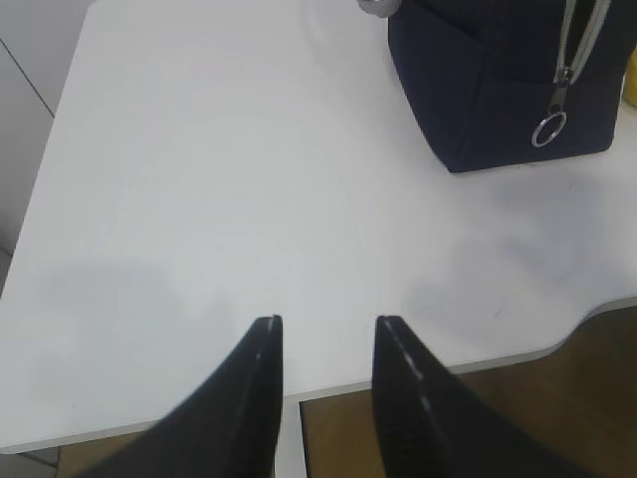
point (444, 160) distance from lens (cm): 41
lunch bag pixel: (498, 79)
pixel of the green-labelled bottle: not visible
